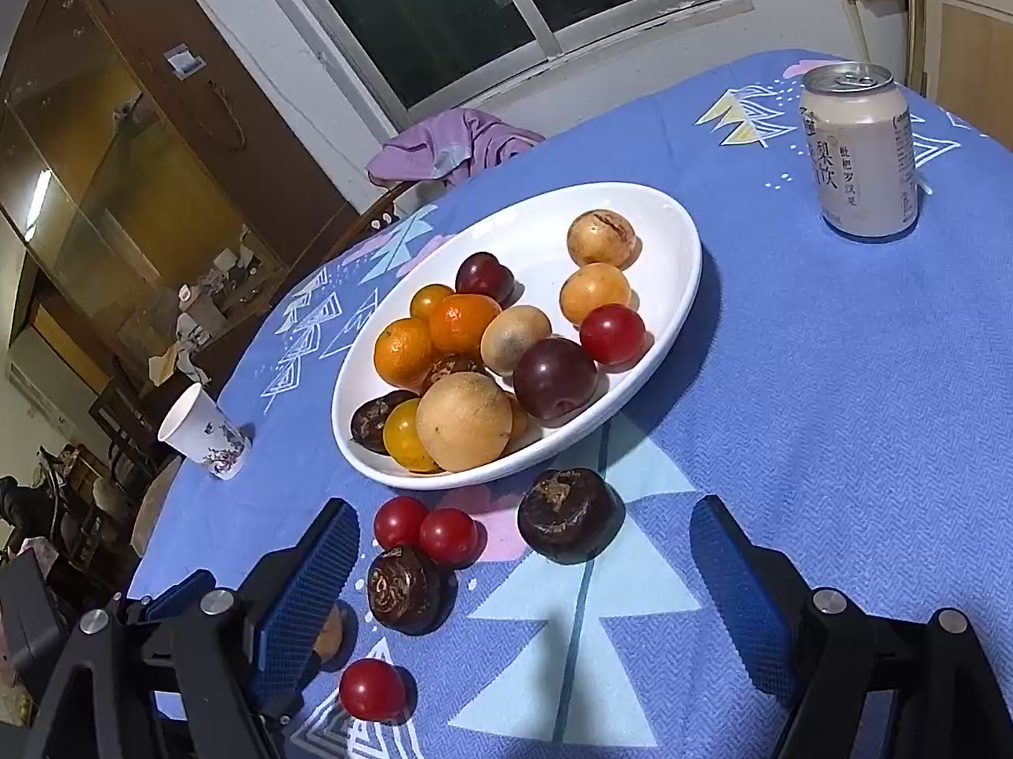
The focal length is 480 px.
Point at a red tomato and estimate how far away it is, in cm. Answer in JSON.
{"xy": [610, 332], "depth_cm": 22.4}
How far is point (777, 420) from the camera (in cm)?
18.4
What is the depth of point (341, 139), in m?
1.31
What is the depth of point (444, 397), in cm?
20.8
